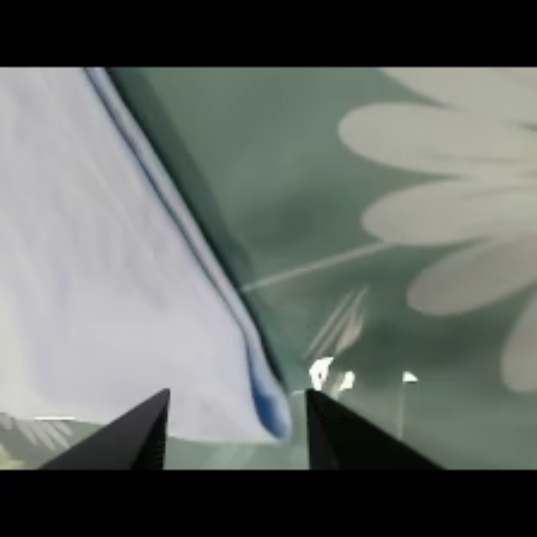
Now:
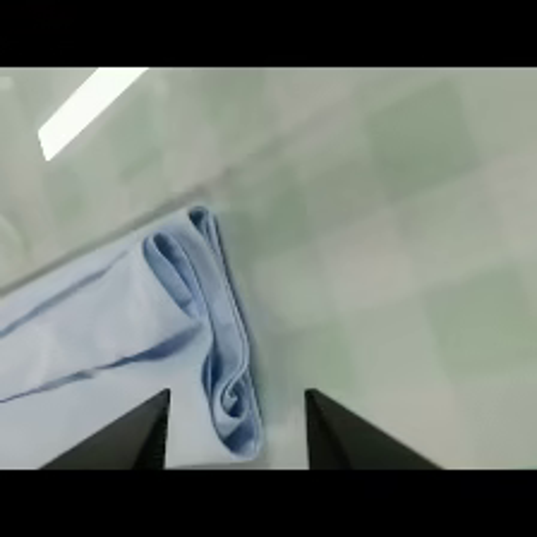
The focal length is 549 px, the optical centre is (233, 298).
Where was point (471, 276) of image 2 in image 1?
out of view
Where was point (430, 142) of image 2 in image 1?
out of view
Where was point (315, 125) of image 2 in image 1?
out of view
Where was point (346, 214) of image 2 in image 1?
out of view
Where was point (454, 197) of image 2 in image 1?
out of view
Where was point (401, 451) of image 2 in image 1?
on the gripper
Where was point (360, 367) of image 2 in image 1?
out of view
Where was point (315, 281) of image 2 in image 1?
out of view
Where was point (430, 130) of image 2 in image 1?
out of view
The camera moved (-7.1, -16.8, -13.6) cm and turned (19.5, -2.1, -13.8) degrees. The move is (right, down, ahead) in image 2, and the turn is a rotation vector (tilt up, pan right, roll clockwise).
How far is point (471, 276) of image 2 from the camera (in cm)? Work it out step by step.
Match in image 1: out of view, so can't triangulate
Depth by eye ~ 23.0 cm
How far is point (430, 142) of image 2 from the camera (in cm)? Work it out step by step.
Match in image 1: out of view, so can't triangulate
Depth by eye ~ 23.2 cm
